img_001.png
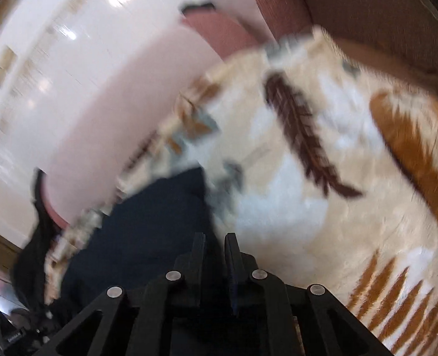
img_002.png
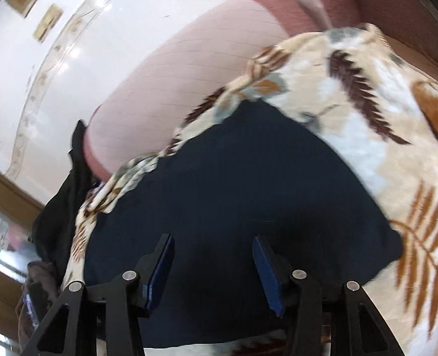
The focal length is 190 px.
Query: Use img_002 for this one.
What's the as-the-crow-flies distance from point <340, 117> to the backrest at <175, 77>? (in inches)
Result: About 12.7 in.
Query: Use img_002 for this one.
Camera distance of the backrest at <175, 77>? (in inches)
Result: About 14.1 in.
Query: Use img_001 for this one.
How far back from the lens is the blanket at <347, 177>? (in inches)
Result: About 4.8 in.
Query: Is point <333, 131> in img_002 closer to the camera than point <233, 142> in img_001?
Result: Yes.
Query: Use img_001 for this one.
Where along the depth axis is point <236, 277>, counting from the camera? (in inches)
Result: About 3.0 in.
